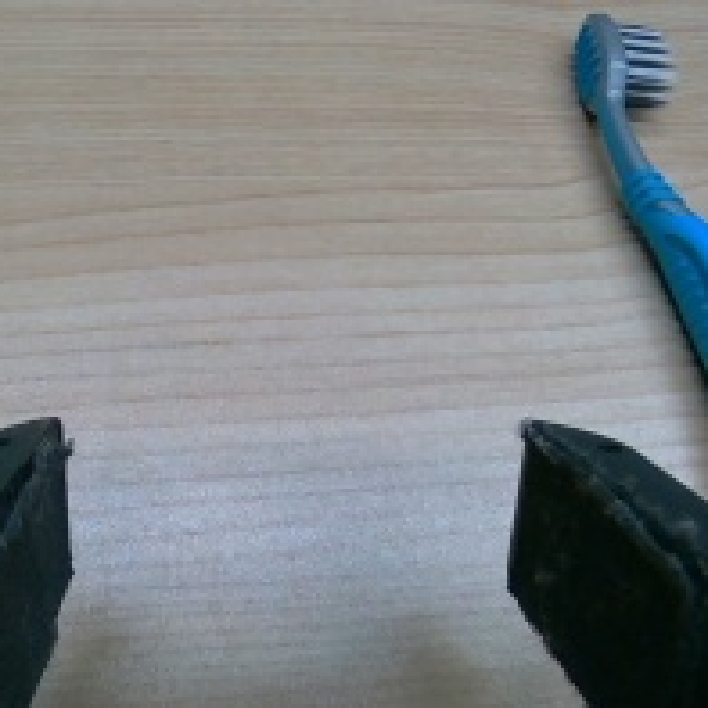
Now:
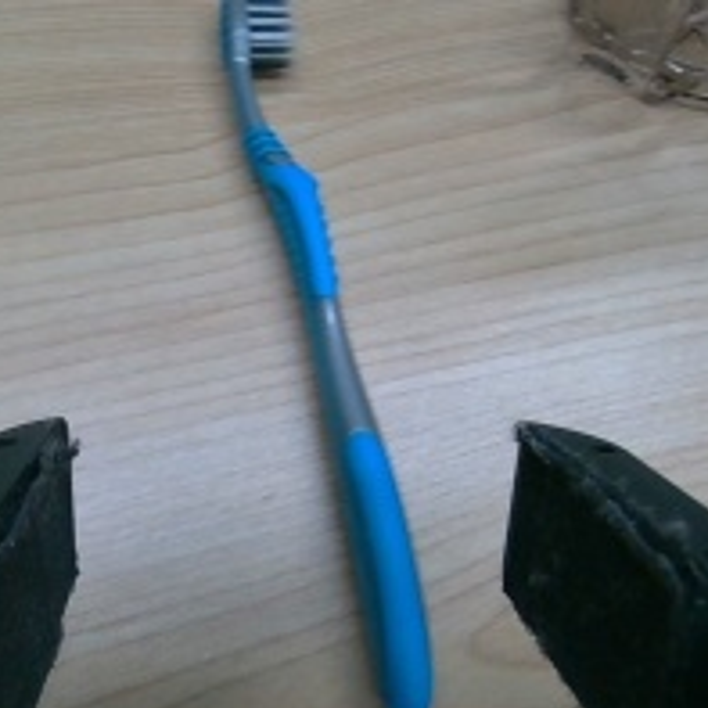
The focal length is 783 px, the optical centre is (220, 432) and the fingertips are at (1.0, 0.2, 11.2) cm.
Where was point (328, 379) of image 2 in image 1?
out of view
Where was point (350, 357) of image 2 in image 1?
out of view
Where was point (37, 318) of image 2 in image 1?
[394, 351]
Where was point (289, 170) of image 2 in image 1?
[688, 220]
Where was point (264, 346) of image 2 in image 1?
[657, 418]
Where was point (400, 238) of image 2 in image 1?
out of view
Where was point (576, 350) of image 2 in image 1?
out of view
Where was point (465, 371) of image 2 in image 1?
out of view
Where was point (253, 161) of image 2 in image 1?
[634, 206]
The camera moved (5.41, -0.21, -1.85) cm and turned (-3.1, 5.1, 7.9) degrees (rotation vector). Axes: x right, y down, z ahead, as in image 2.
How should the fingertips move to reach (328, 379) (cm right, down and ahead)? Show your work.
In image 1: out of view, so can't triangulate
Estimated depth ~ 14.9 cm
Right of the camera = (x - centre x) * depth / focal length = (328 - 220) * 14.9 / 783 = 2.1 cm
Down from the camera = (y - centre y) * depth / focal length = (379 - 432) * 14.9 / 783 = -1.0 cm
From the fingertips = (right, down, depth) - fingertips = (2.1, -1.0, 14.9) - (1.0, 0.2, 11.2) = (1.1, -1.2, 3.7) cm
Would the fingertips close on that exact spot? no
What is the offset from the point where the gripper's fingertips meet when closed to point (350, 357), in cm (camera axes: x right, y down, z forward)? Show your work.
In image 1: out of view, so can't triangulate
Estimated depth ~ 15.0 cm
Right of the camera = (x - centre x) * depth / focal length = (350 - 220) * 15.0 / 783 = 2.5 cm
Down from the camera = (y - centre y) * depth / focal length = (357 - 432) * 15.0 / 783 = -1.4 cm
From the fingertips = (right, down, depth) - fingertips = (2.5, -1.4, 15.0) - (1.0, 0.2, 11.2) = (1.5, -1.6, 3.8) cm
Would the fingertips close on that exact spot? no
